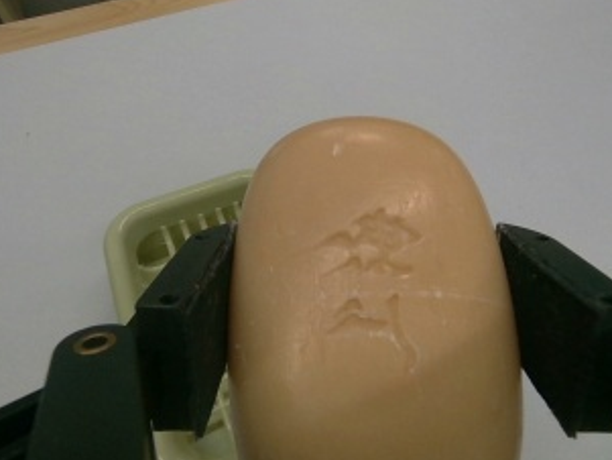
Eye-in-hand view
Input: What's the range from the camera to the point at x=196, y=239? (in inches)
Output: 3.6
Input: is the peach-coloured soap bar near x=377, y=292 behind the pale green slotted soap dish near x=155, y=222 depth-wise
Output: No
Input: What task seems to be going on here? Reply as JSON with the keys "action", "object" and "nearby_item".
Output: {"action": "picking up or placing", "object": "bar of soap", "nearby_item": "pale green soap dish"}
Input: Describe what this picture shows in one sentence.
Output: A peach-coloured bar of soap with characters pressed into it is held between dark gripper jaws, above a pale green slotted dish on a whitish surface.
